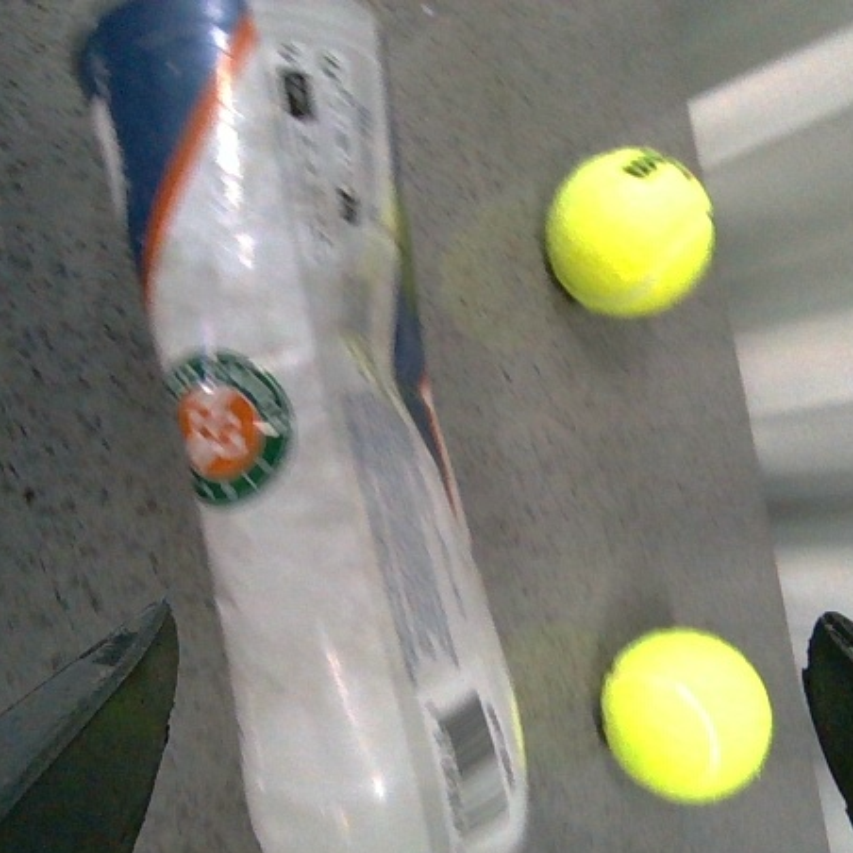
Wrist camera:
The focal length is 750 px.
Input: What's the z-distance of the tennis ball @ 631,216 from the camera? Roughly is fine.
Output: about 28 cm
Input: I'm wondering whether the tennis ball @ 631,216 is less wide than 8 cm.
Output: yes
